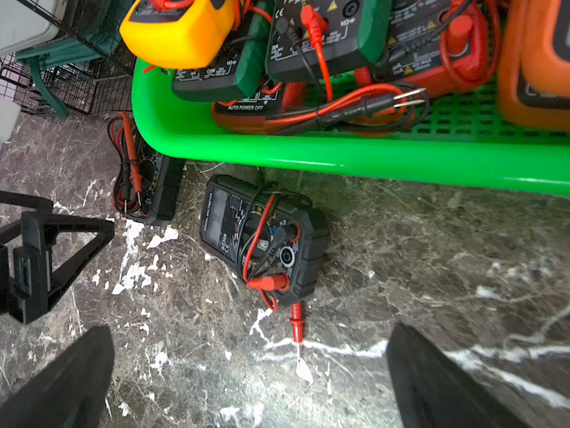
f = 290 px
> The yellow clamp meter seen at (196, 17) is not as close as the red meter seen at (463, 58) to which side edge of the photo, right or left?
right
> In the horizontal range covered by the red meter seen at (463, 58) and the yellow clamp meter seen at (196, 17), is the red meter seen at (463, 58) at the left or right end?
right
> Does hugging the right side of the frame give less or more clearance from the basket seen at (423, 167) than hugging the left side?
less
